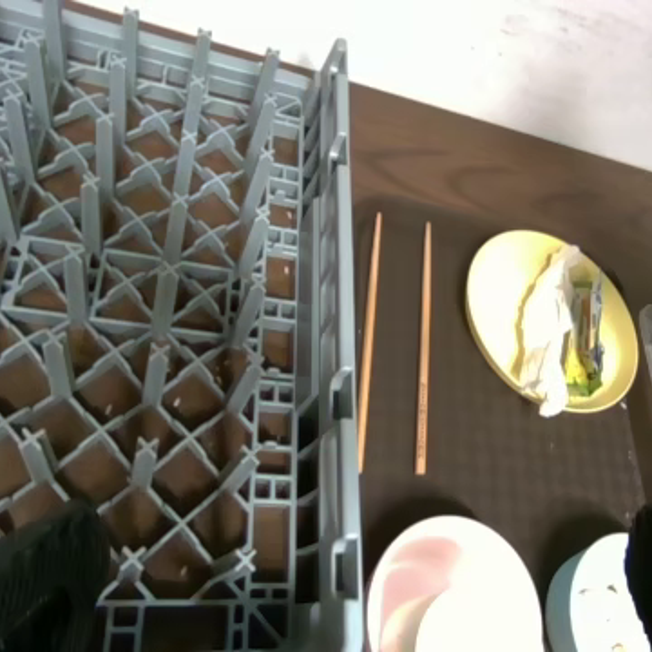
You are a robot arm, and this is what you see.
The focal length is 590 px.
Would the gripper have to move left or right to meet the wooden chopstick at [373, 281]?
right

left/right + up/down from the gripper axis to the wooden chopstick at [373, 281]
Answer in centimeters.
1.2 to the right, 11.5 down

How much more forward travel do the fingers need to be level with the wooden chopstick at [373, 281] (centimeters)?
39.7

